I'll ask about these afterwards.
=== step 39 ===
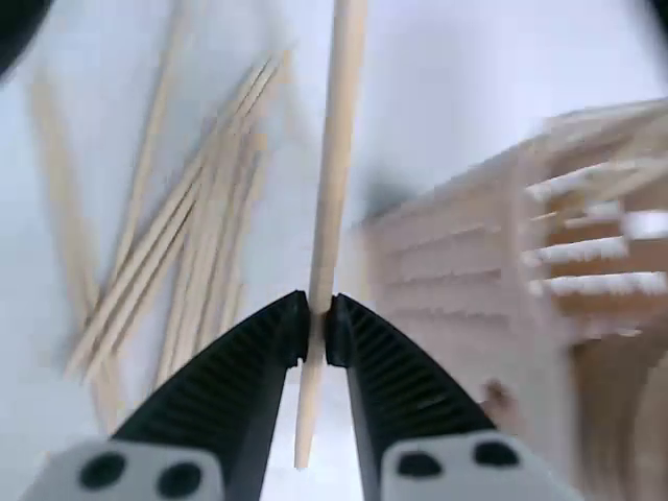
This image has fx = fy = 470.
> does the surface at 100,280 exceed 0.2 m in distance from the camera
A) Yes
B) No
A
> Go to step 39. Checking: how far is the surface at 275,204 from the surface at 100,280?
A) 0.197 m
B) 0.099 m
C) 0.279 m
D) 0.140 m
B
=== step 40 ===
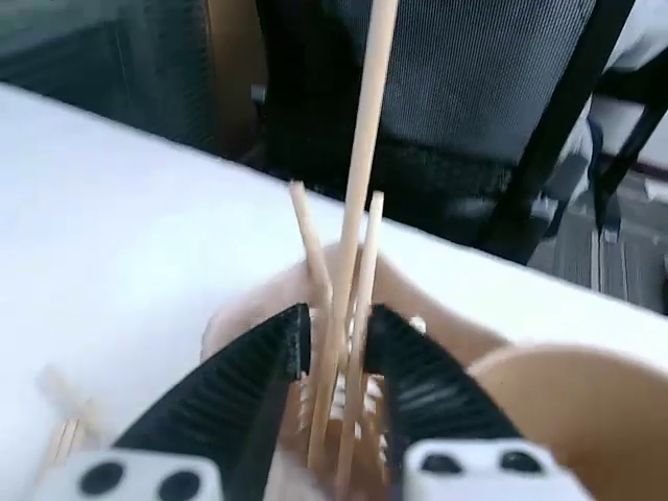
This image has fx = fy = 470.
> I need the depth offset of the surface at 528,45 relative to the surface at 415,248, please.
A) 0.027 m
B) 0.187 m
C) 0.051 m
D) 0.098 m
D
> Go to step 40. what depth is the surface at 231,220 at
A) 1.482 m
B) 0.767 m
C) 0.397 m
C
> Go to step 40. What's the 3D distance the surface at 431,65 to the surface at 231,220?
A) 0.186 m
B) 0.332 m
B
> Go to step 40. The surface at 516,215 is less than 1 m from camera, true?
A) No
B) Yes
B
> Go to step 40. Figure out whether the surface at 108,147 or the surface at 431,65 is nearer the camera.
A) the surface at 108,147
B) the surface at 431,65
A
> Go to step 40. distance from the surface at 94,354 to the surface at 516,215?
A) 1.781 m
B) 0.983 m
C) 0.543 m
C
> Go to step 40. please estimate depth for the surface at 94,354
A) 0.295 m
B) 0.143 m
A
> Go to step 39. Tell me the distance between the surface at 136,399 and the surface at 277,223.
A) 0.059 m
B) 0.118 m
B
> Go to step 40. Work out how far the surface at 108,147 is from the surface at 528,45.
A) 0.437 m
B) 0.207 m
A
